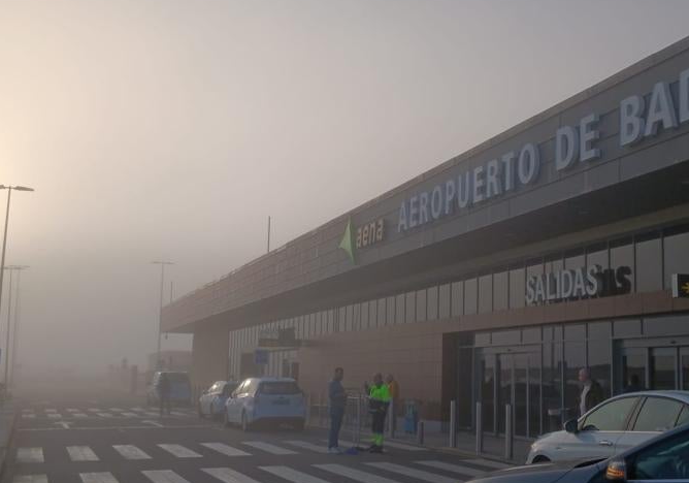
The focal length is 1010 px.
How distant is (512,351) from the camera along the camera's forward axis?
28.3m

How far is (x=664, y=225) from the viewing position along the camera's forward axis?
22.1 m

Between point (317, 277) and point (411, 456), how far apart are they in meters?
19.1

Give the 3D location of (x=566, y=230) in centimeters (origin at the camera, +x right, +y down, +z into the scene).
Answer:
(559, -27, 2514)

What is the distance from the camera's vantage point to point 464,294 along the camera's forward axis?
3183cm

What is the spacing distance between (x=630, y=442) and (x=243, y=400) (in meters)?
20.7

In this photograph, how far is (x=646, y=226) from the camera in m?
22.6

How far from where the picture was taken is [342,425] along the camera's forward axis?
35.2 meters

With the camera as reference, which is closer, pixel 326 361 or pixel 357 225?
pixel 357 225

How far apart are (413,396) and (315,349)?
1325 cm

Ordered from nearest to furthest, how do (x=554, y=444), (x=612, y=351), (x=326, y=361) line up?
1. (x=554, y=444)
2. (x=612, y=351)
3. (x=326, y=361)

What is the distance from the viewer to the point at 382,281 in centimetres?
3873

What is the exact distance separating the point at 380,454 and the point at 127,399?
146 feet

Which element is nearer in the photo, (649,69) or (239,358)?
(649,69)

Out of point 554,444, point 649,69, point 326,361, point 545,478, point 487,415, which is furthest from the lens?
point 326,361

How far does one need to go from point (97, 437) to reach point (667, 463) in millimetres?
22617

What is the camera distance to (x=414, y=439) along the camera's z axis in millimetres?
27614

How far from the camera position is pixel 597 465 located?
6788 millimetres

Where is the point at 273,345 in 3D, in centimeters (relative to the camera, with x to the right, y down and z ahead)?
(-307, 452, 4412)

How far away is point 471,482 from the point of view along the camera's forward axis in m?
7.40

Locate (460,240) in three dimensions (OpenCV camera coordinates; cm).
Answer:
(320, -1, 2764)

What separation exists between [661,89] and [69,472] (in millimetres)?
12479

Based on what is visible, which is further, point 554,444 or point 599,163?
point 599,163
